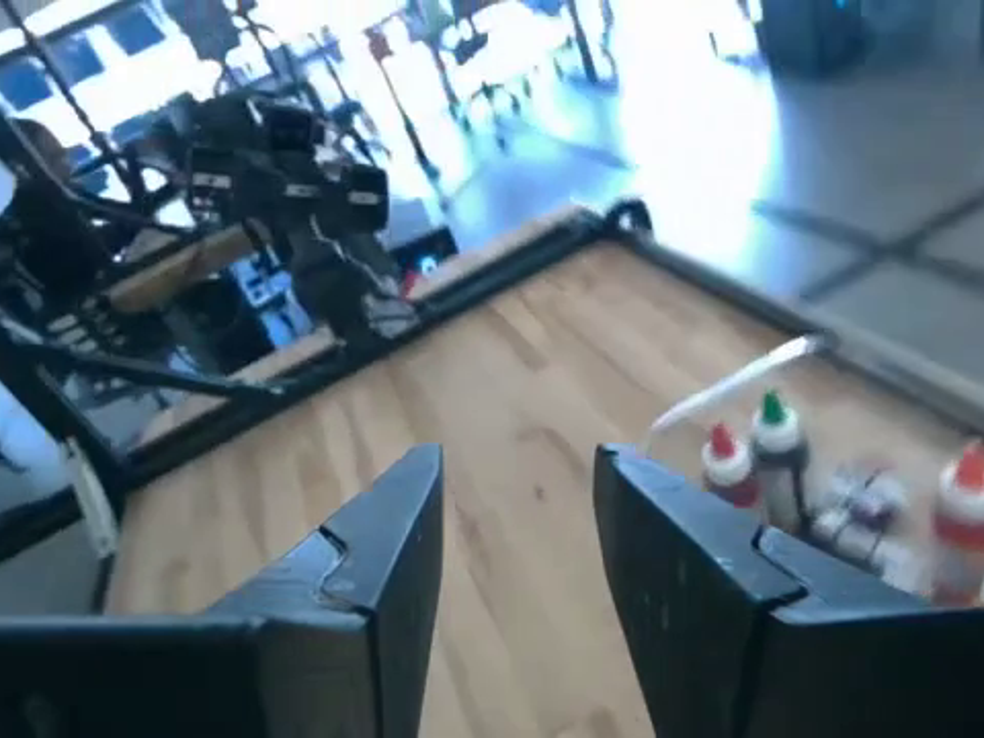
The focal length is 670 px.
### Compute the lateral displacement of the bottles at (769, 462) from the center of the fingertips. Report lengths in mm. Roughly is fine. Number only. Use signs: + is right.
179

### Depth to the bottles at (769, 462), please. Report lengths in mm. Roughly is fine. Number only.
419

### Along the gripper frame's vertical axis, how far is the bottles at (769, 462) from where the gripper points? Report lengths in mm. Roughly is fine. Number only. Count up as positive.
-147

